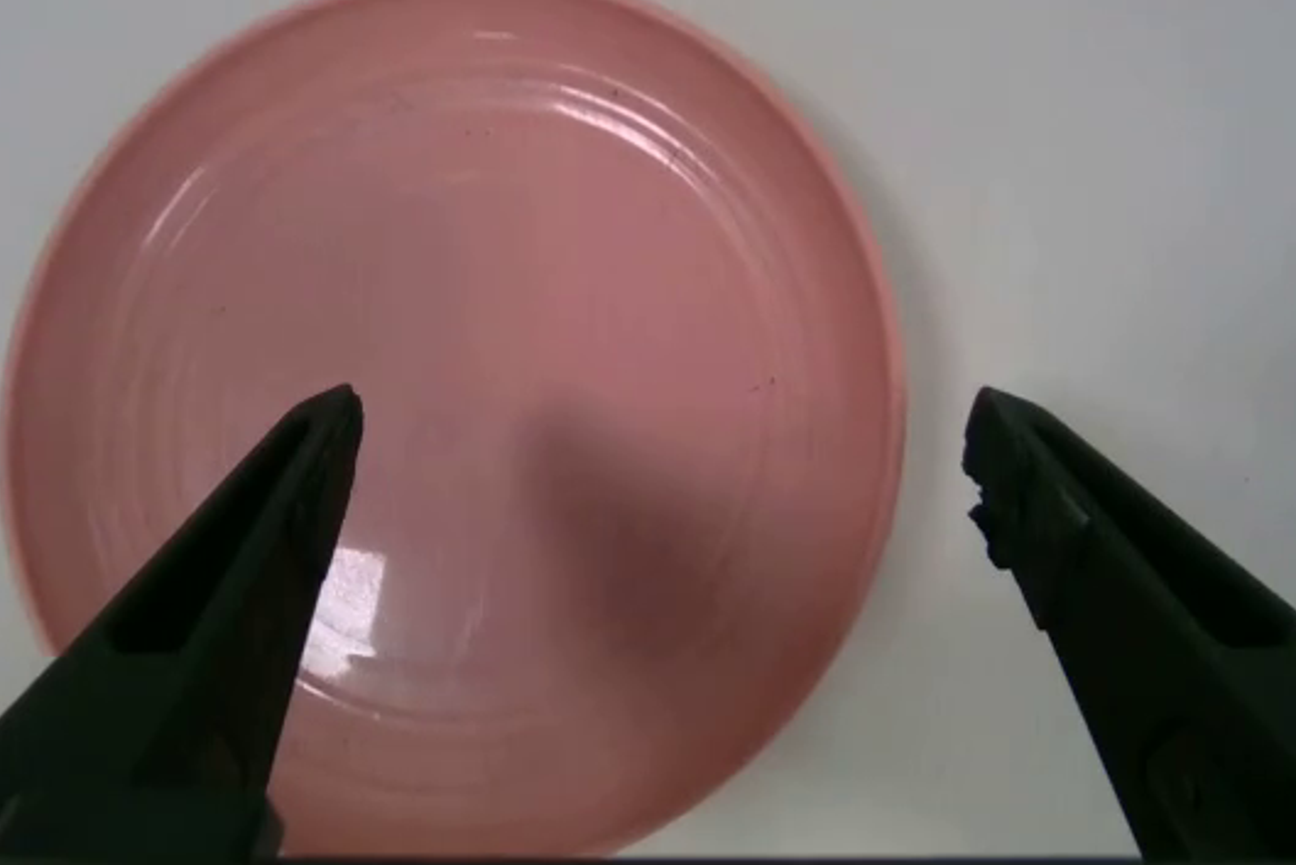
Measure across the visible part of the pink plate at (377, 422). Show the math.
True span ≈ 17.8 cm
Edge pixels: (1, 422), (902, 422)
Span in pixels = 902 − 1 = 901 px
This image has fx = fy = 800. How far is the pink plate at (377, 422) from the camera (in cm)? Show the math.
Depth = focal length × true span / span in pixels = 800 × 17.8 / 901 = 15.8 cm
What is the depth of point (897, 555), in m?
0.154
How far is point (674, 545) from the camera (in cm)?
15.8
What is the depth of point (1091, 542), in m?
0.094
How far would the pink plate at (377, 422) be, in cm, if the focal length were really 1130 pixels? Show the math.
Depth = focal length × true span / span in pixels = 1130 × 17.8 / 901 = 22.3 cm
